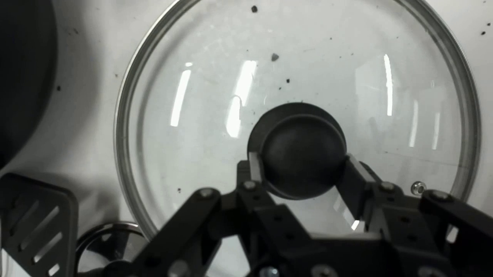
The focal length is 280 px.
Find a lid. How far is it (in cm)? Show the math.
Location: (360, 58)
Edge pixels: (115, 124), (472, 80)
Apparent span = √((472 − 115)² + (124 − 80)²) = 360 px
Physical span ≈ 24.8 cm
Distance = focal length × physical span / apparent span = 280 × 24.8 / 360 = 19.3 cm
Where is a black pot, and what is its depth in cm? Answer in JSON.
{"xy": [28, 24], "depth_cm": 18.6}
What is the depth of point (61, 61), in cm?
22.9
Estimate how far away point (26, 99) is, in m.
0.199
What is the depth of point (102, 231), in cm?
23.6
